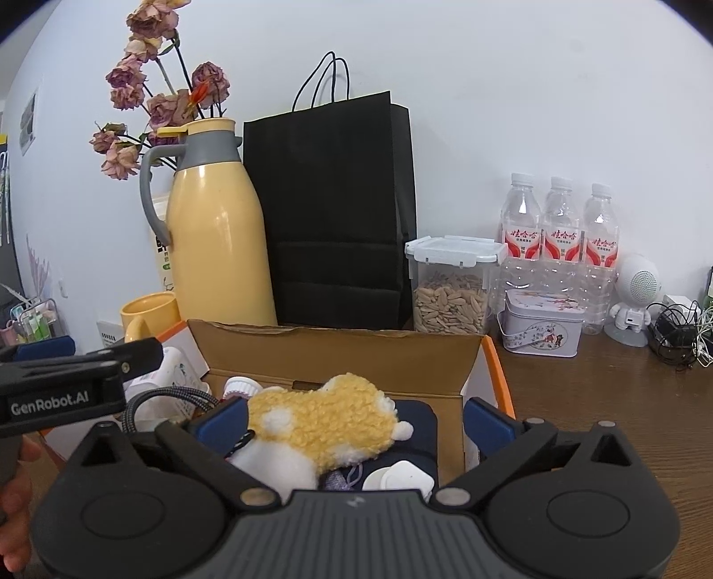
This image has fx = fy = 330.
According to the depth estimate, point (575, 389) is 0.31 metres from the camera.
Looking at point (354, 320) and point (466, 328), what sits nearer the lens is point (466, 328).
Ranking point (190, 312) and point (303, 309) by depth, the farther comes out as point (303, 309).
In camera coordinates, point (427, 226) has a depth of 0.51 metres.
